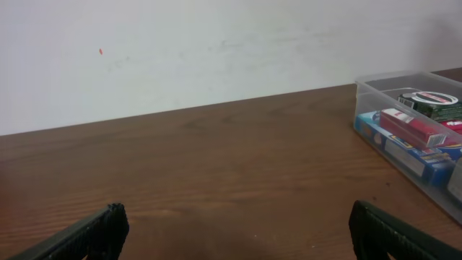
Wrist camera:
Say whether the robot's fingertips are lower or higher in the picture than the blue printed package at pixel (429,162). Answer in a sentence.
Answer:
The robot's fingertips are lower in the picture.
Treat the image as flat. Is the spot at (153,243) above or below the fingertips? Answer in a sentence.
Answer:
The spot at (153,243) appears below the fingertips in the image.
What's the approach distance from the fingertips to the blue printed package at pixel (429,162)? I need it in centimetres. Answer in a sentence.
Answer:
Depth-wise, along the approach, the blue printed package at pixel (429,162) lies in front of the fingers by 18.4 centimetres.
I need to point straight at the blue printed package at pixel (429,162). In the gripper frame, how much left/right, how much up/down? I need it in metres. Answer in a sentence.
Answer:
In the tool frame, pointing the fingers straight at the blue printed package at pixel (429,162) calls for a shift of 0.258 metres to the right and 0.099 metres down.
